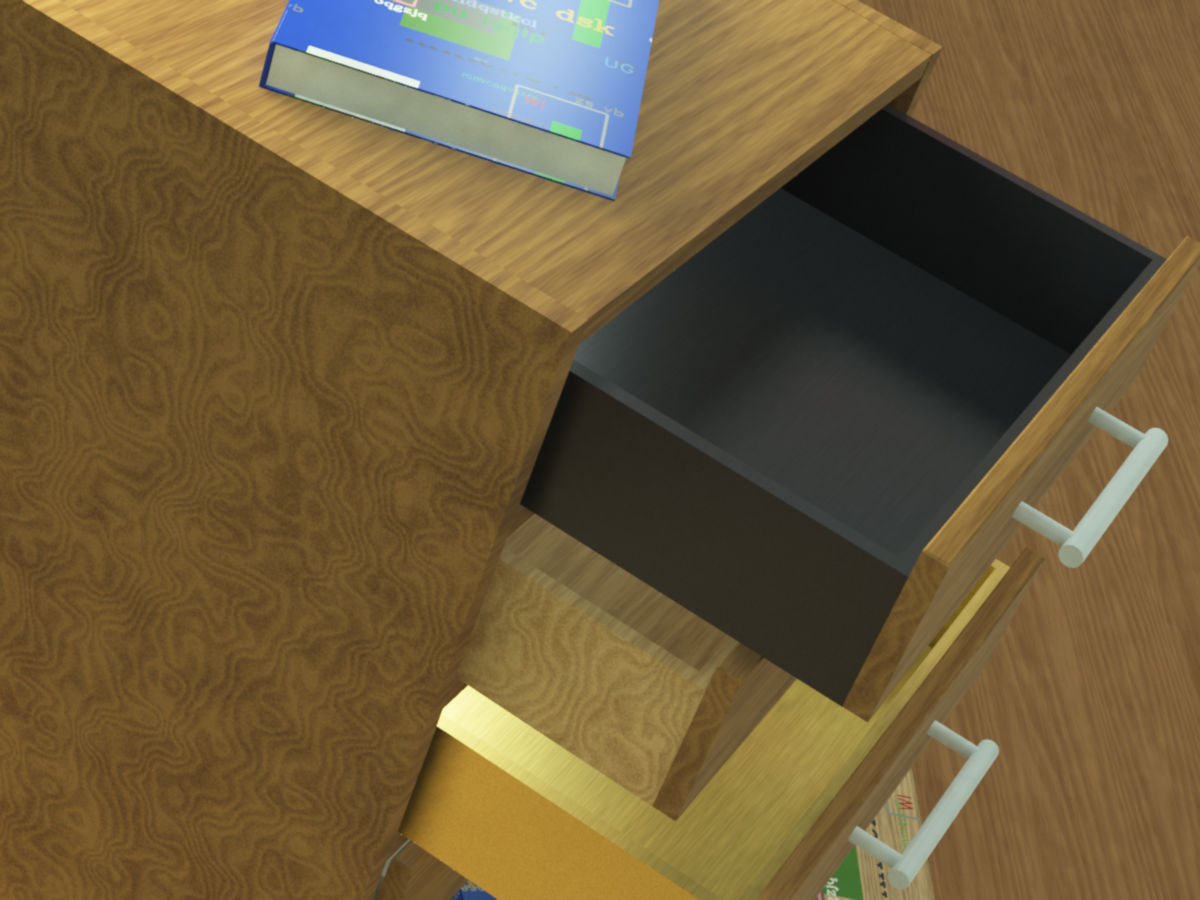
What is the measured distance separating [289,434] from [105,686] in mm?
204

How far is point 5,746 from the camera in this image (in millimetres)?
1196

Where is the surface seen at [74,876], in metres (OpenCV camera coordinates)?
(-0.267, 0.216, 1.214)

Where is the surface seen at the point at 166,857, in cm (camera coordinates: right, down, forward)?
(-21.2, 19.9, 117.1)

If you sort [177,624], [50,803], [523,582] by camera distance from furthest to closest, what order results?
[50,803] > [177,624] > [523,582]

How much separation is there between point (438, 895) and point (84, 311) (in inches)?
13.95

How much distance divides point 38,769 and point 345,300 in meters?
0.362

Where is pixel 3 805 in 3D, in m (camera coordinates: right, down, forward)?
(-0.304, 0.181, 1.218)

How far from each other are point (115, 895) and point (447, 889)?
167 millimetres

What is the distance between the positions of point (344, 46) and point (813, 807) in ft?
1.336

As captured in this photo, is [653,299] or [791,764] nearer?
[653,299]

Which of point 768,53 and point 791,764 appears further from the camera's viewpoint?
point 791,764

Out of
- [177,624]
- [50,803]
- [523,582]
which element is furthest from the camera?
[50,803]

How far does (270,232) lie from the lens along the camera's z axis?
96.8 cm

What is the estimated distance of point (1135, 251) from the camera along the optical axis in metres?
1.177

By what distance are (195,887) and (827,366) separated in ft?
1.308

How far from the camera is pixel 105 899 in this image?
47.60 inches

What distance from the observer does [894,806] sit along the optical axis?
156.2 centimetres

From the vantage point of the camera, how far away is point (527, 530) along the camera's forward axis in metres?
1.143

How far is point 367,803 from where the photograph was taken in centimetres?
108.4

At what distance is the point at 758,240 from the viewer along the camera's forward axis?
1.212m

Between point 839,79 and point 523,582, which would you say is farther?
point 839,79

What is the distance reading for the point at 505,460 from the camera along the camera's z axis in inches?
37.74
